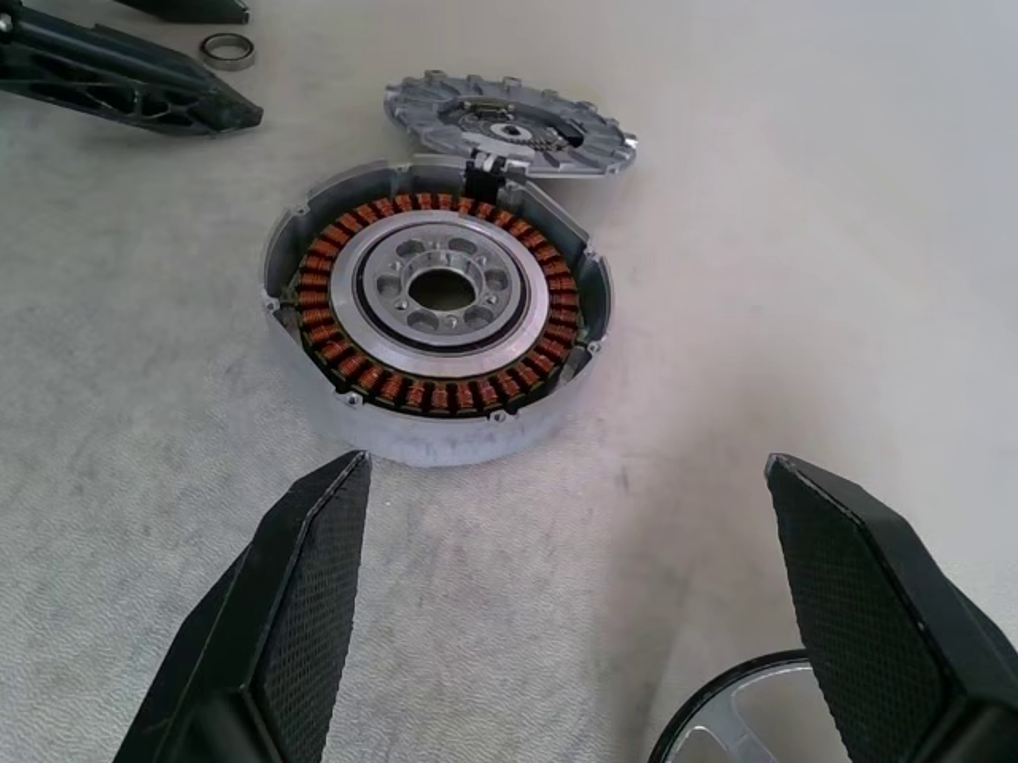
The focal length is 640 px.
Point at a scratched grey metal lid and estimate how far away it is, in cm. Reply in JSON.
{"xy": [549, 135], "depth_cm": 23.0}
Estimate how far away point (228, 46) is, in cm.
24.6
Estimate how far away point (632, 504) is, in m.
0.166
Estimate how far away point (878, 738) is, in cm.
7.2
